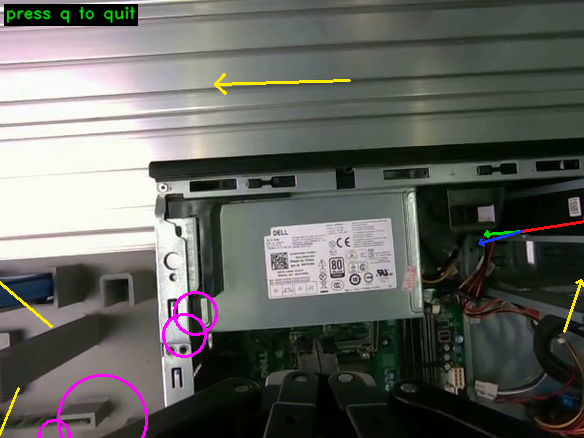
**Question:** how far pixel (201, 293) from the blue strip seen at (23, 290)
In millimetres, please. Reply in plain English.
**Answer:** approx 193 mm

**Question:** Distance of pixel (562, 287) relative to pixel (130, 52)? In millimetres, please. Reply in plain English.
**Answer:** Around 486 mm.

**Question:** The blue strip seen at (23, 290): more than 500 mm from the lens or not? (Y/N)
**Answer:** N

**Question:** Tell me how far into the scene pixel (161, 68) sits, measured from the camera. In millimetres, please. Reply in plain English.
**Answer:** Somewhere near 378 mm.

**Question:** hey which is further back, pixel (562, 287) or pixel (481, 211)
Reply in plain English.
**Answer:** My answer is pixel (562, 287).

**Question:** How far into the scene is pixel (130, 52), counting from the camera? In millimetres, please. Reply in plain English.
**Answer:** The camera is 378 mm from pixel (130, 52).

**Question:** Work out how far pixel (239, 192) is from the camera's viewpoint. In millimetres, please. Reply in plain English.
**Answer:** Roughly 208 mm from the viewpoint.

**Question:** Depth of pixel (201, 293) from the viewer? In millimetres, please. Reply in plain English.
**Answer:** I'd estimate 204 mm.

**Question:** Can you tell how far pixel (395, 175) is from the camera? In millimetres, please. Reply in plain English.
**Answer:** Approximately 212 mm.

